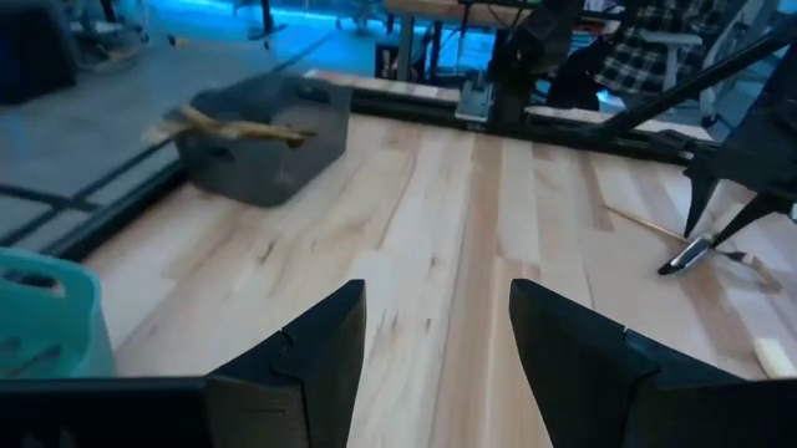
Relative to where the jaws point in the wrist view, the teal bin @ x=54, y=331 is 100 millimetres down.
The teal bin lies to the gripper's left.
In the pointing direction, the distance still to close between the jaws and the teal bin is 129 millimetres.
